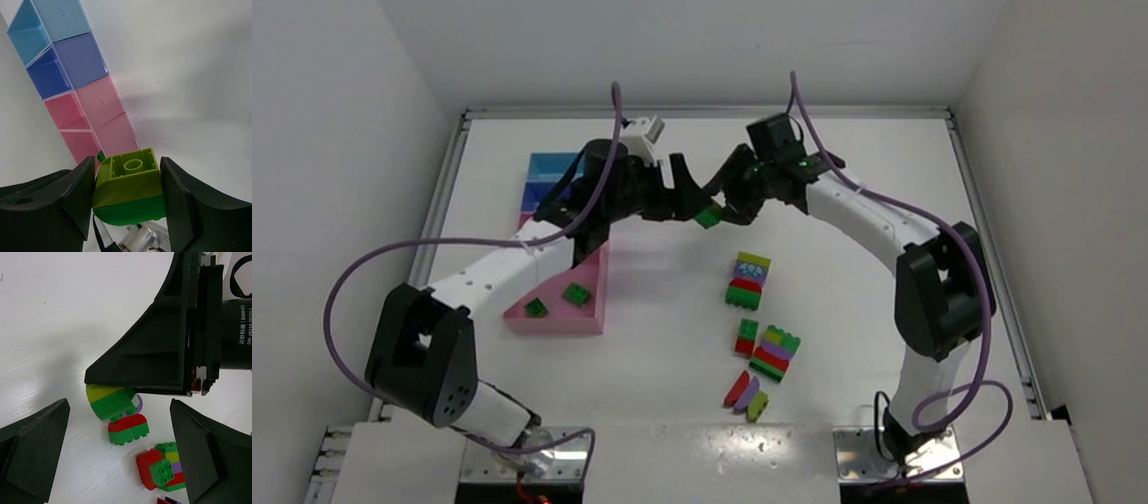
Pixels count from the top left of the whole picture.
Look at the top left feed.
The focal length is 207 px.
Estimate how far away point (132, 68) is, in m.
0.320
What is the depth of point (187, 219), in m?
0.076
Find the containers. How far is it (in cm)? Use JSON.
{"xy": [73, 68], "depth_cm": 32.1}
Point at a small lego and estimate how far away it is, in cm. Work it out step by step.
Pixel: (129, 195)
Edge pixels: (118, 154), (133, 224)
Size in the image = √((133 − 118)² + (224 − 154)²) = 72 px
True size ≈ 4.8 cm
Depth = focal length × true size ÷ size in the image = 207 × 4.8 ÷ 72 = 13.8 cm
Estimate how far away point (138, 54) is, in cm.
29.7
